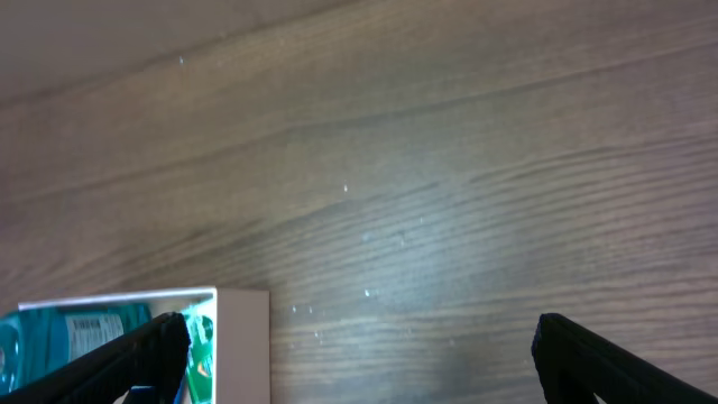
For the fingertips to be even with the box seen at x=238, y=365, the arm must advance 14.2 cm.
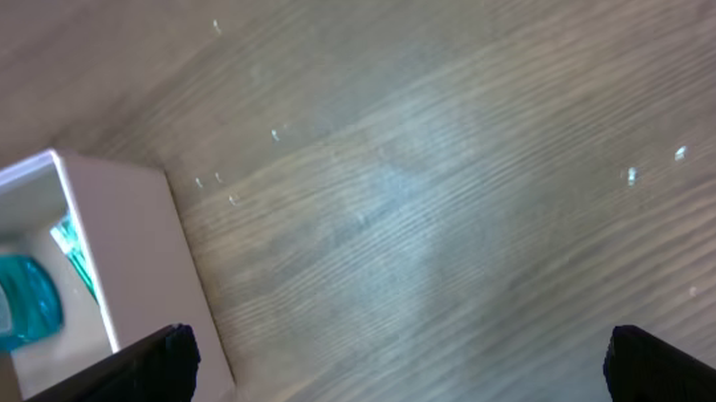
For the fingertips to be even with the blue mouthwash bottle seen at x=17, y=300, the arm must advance 19.3 cm.
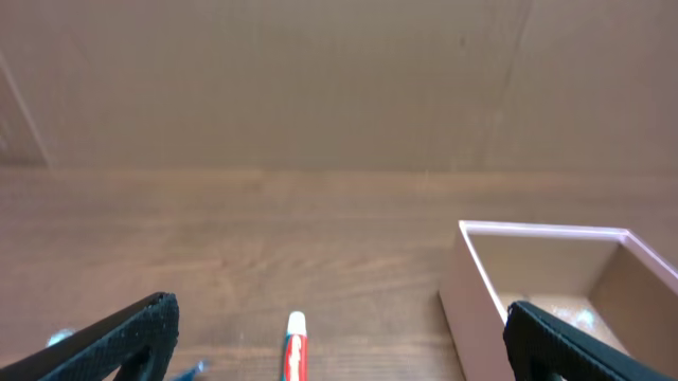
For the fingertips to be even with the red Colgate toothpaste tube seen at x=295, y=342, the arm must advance 15.3 cm.
